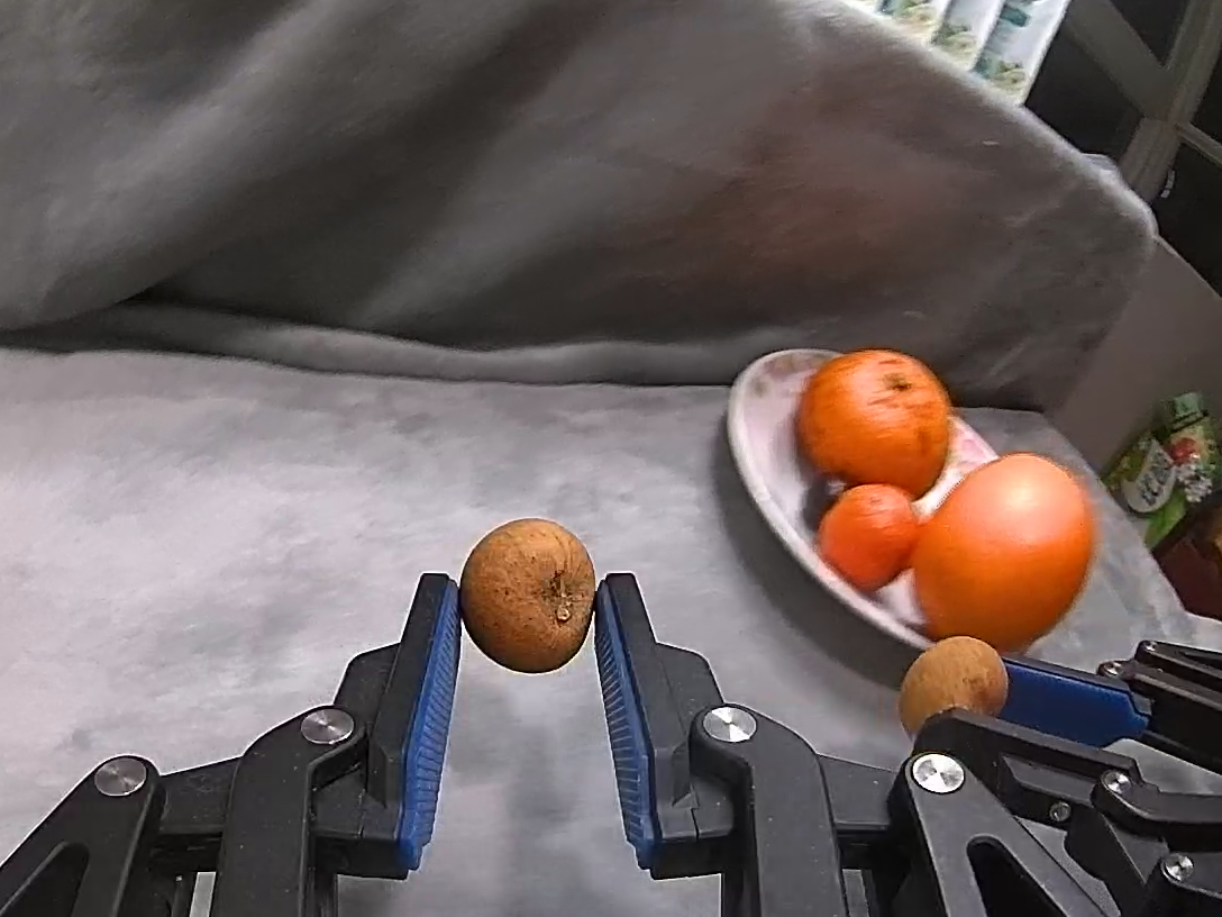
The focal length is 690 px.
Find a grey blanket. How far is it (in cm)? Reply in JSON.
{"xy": [36, 569], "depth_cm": 16.0}
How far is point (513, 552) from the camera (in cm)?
11.7
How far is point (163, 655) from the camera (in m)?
0.16
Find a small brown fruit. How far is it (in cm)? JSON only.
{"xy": [529, 592], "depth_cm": 11.3}
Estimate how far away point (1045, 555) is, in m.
0.17
